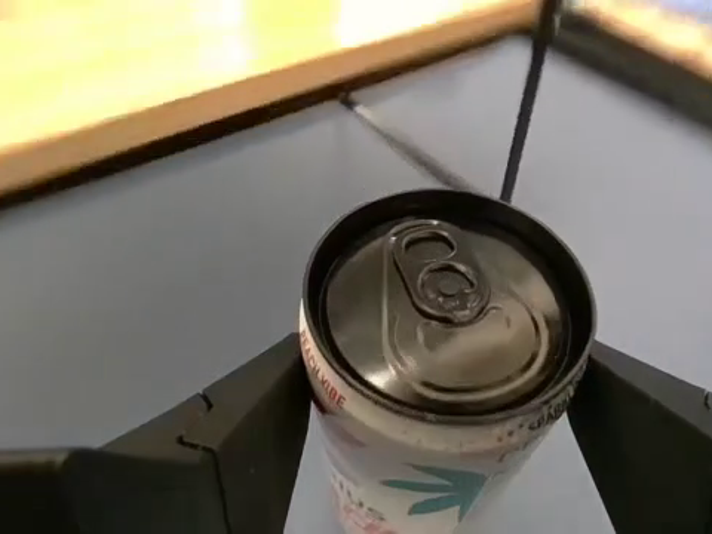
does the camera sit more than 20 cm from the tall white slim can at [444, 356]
No.
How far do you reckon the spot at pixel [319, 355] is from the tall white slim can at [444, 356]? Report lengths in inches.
0.8 in.
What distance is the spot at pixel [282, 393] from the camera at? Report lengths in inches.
3.3 in.
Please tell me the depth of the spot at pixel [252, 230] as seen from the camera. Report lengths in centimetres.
34.3 cm.
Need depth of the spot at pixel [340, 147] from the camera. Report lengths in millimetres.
411 mm.
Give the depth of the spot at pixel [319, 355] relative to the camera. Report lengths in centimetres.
8.1 cm.
